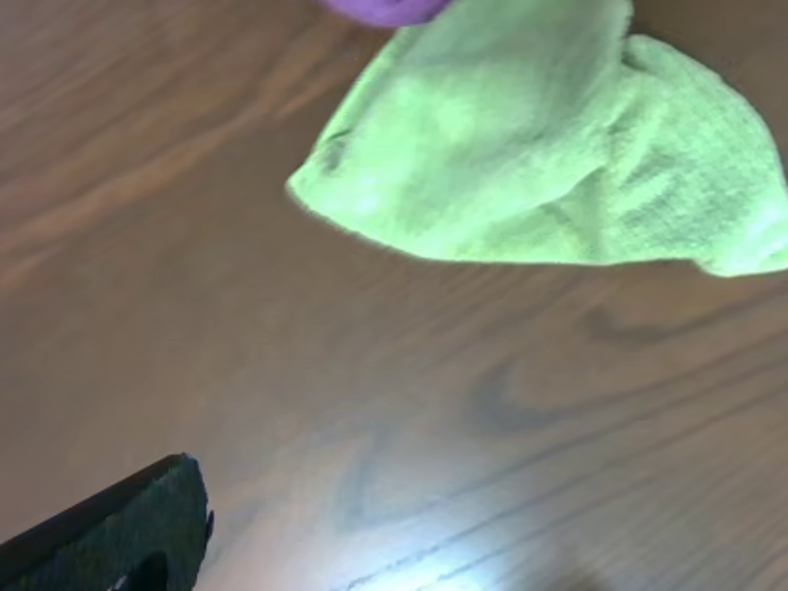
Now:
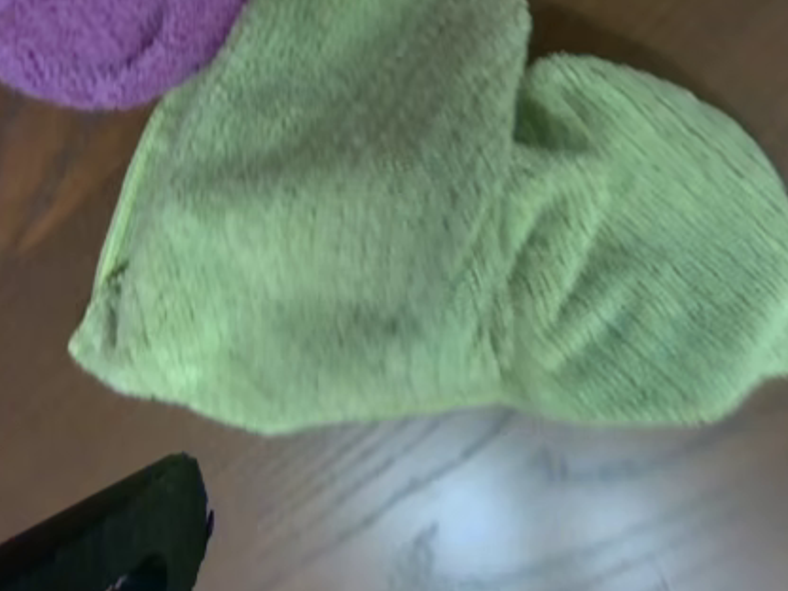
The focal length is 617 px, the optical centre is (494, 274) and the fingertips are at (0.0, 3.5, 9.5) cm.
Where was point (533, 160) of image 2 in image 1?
[628, 70]
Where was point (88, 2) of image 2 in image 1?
out of view
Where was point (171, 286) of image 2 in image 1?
[388, 130]
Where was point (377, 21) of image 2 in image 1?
out of view
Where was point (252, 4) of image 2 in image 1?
out of view
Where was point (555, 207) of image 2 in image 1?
[637, 104]
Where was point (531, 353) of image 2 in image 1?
[608, 197]
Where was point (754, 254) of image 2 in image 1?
[752, 170]
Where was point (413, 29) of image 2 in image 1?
[566, 2]
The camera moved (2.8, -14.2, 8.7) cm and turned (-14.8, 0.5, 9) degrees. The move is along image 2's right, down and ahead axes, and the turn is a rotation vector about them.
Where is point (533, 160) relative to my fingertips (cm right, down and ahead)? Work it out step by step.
In image 1: (628, 70)
Lens distortion: small
Without the rotation = (628, 70) rotated by (14.8, -0.5, -9) degrees = (589, -149)
Disparity in y = -149 - 160 = -309 px
Pixels from centre = -149 - 274 = -423 px
Depth = (focal length · move down - pixels from centre · move ahead) / disparity = (617 · (-14.2) - (-423) · 8.7) / (-309) = (-8761.4 - (-3680.1)) / (-309) = -5081.3 / (-309) = 16.4 cm
Right of the camera = (x - centre x) · depth / focal length = (533 - 494) · 16.4 / 617 = 1.0 cm
Down from the camera = (y - centre y) · depth / focal length = (160 - 274) · 16.4 / 617 = -3.0 cm
Offset = (right, down, depth) - fingertips = (1.0, -3.0, 16.4) - (0.0, 3.5, 9.5) = (1.0, -6.5, 6.9) cm
If I closed now, would that point be between the fingertips? no
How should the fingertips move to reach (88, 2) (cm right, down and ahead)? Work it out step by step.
In image 1: out of view, so can't triangulate
Estimated depth ≈ 16.2 cm
Right of the camera ≈ -10.8 cm
Down from the camera ≈ -7.2 cm
Offset = (right, down, depth) - fingertips = (-10.8, -7.2, 16.2) - (0.0, 3.5, 9.5) = (-10.8, -10.7, 6.7) cm
If I closed now, would that point be between the fingertips? no
